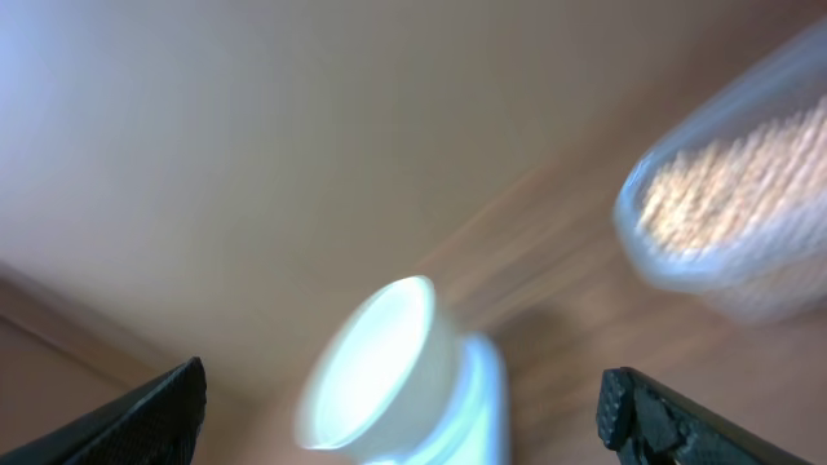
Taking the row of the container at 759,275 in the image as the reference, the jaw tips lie below it.
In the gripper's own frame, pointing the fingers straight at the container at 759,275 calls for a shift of 17.1cm to the right and 3.3cm down.
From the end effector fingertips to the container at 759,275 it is 20.4cm.
